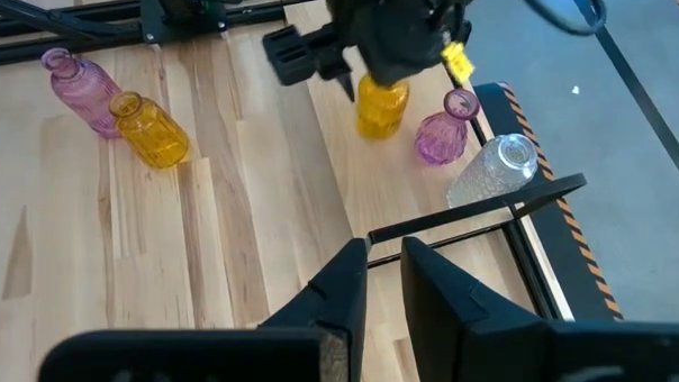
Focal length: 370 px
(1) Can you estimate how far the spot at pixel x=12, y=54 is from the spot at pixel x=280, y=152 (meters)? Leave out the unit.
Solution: 0.432
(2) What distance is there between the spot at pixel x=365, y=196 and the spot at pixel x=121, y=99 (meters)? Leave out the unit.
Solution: 0.301
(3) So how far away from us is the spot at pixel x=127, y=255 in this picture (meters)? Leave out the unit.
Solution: 0.460
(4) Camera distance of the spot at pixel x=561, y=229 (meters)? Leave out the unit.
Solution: 1.350
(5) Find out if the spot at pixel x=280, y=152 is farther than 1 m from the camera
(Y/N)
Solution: N
